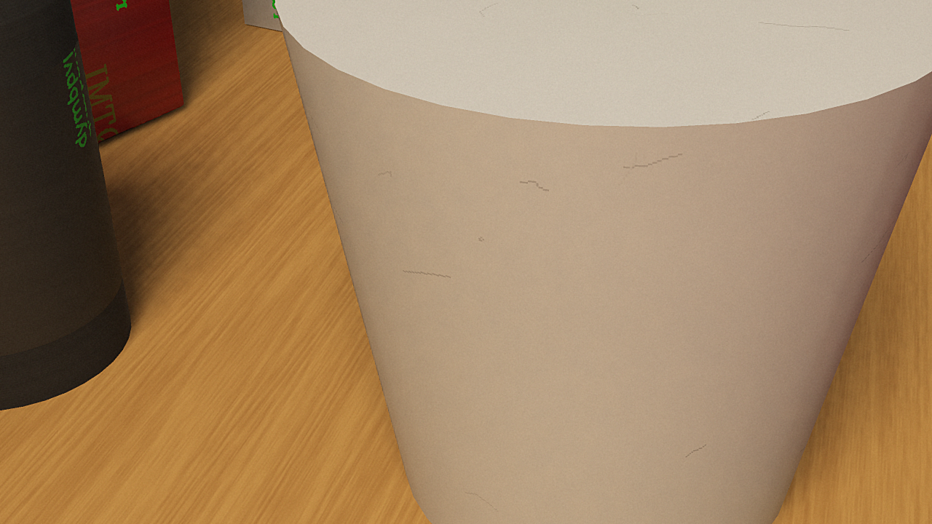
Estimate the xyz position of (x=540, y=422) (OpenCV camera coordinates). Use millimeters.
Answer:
(13, 27, 212)

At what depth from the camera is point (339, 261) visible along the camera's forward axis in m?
0.34

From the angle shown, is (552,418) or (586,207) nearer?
(586,207)

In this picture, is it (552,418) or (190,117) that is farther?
(190,117)

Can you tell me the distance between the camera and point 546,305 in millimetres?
194

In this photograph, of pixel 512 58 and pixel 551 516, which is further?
pixel 551 516

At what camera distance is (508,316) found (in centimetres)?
19.8

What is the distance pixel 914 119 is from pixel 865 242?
23 millimetres

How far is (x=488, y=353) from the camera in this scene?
20.6 centimetres

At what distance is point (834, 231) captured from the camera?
193 mm

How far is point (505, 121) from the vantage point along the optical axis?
0.569 feet

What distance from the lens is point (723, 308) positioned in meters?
0.19

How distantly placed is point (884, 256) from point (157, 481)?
20.1 centimetres

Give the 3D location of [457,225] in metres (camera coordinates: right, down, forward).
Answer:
(-0.001, -0.006, 0.190)

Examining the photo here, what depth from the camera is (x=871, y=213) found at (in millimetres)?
197

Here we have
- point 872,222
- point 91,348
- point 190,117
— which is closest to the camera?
point 872,222

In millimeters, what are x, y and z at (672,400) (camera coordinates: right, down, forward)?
(34, 23, 206)

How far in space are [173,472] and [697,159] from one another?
15.0 cm

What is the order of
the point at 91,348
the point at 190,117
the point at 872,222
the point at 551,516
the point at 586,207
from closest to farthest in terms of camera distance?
the point at 586,207 < the point at 872,222 < the point at 551,516 < the point at 91,348 < the point at 190,117

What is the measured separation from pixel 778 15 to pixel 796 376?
2.40 inches

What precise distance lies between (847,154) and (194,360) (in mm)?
179

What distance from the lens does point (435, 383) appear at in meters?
0.22

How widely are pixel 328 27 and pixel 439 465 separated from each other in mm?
86
